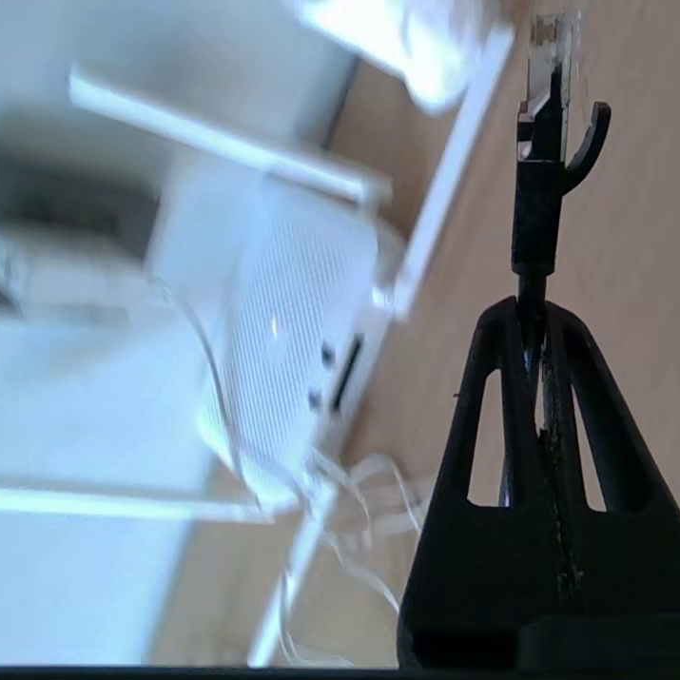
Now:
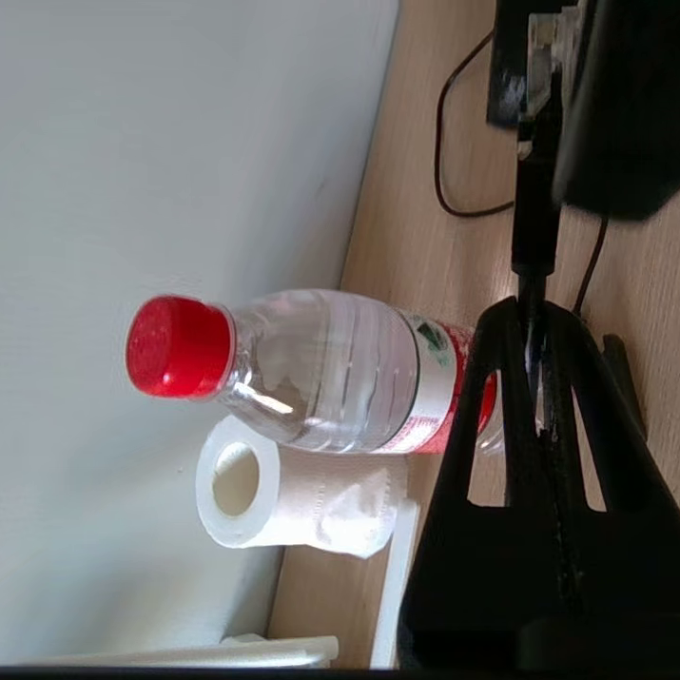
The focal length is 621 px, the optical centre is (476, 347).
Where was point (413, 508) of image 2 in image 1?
[509, 40]
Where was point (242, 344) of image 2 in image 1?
out of view
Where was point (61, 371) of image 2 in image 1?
out of view
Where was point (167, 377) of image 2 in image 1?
out of view
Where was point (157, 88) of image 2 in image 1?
out of view
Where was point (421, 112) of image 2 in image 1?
out of view
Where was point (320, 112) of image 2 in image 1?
out of view
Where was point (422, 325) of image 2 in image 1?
out of view
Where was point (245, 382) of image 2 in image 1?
out of view
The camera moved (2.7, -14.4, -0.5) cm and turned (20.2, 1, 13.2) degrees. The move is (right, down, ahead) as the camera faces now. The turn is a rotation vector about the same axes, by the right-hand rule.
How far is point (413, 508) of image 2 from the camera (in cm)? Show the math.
Same point in image 1: (509, 40)
Lens distortion: small
With the camera's turn undone = (509, 40) rotated by (-20.2, -1, -13.2) degrees = (455, 281)
Parallax in y = 281 − 508 = -227 px
Pixels from centre = 281 − 347 = -66 px
Depth = (focal length × move down − pixels from centre × move ahead) / parallax = (621 × (-14.4) − (-66) × (-0.5)) / (-227) = (-8942.4 − 33) / (-227) = -8975.4 / (-227) = 39.5 cm
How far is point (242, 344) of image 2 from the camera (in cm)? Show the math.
Same point in image 1: out of view, so can't triangulate
Depth ≈ 21.3 cm
